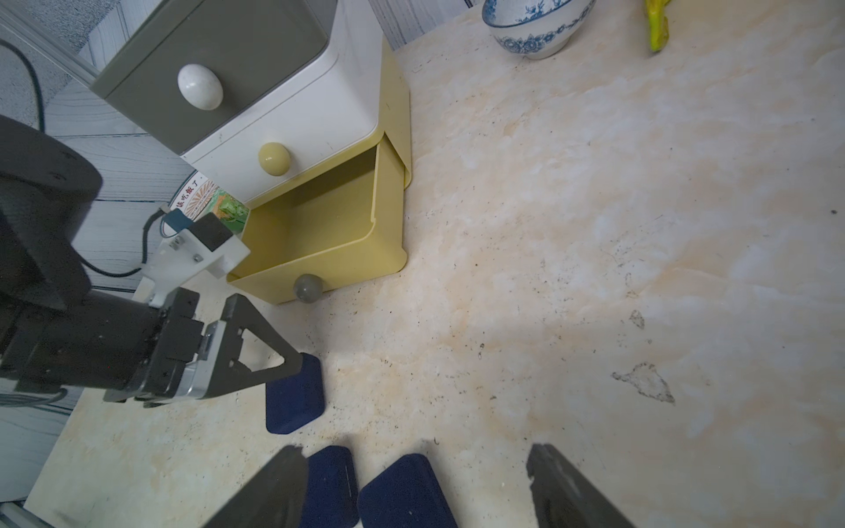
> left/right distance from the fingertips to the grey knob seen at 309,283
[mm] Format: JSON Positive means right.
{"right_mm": -108}
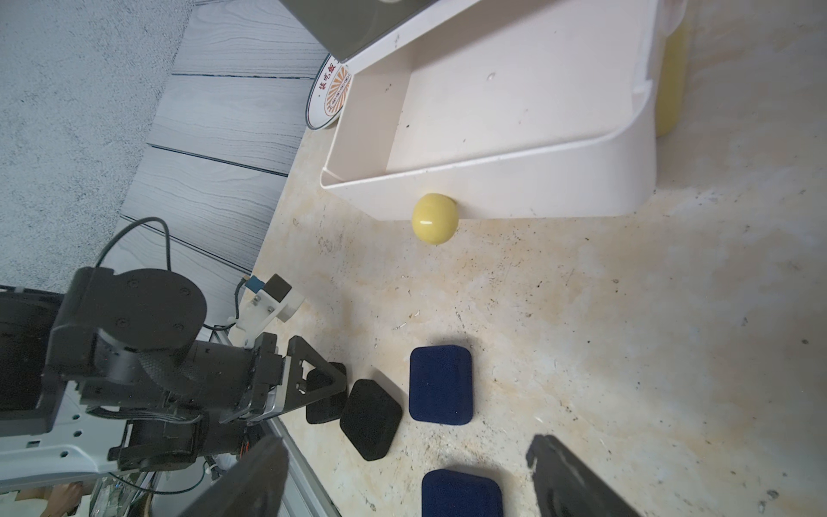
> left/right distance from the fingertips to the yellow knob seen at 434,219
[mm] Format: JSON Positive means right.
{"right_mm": 13}
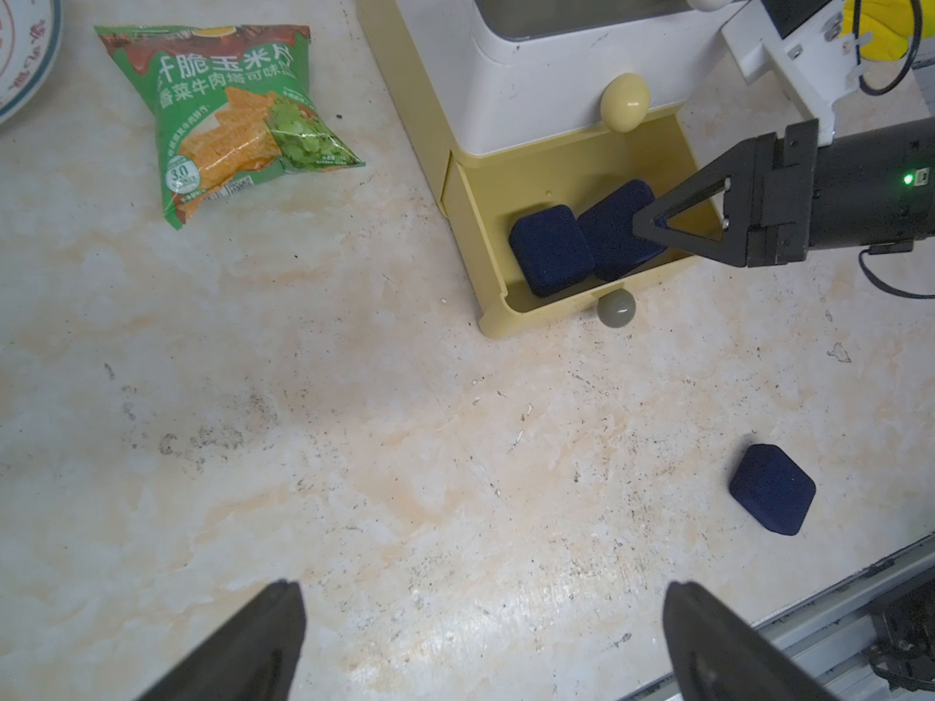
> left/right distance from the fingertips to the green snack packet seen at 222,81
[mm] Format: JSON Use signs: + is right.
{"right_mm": -152}
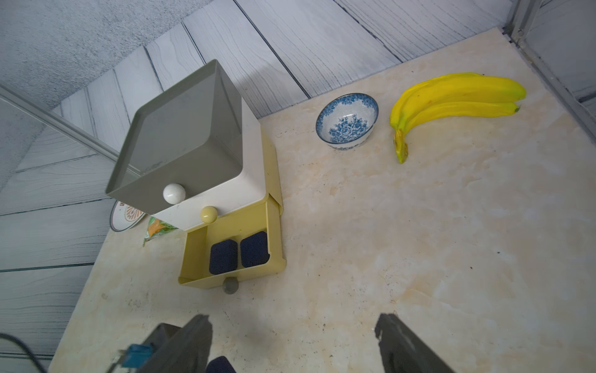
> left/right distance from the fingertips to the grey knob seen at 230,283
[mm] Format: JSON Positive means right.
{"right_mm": -114}
